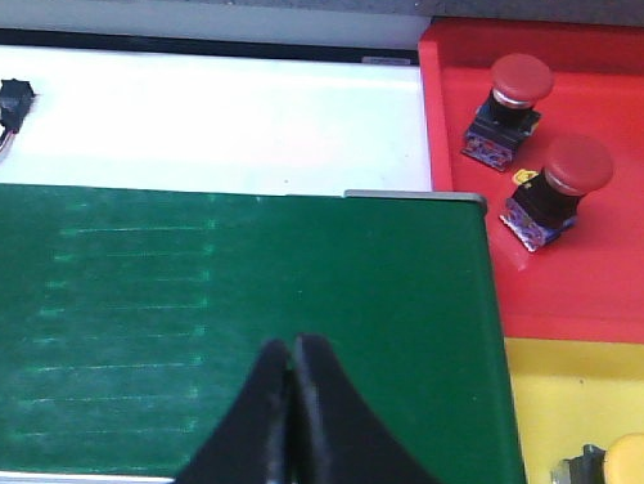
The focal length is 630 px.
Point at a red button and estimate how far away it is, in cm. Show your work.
Pixel: (521, 77)
Edge pixels: (493, 68), (551, 88)
Size in the image = √((551 − 493)² + (88 − 68)²) = 61 px
Real size ≈ 3.6 cm
Distance from the camera = focal length × real size / size in the image = 630 × 3.6 / 61 = 37.2 cm
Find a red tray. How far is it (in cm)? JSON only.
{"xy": [621, 277], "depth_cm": 39.9}
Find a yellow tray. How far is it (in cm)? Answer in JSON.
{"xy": [581, 393], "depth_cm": 36.1}
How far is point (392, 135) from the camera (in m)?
0.460
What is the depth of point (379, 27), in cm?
47.6
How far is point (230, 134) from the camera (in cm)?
45.6
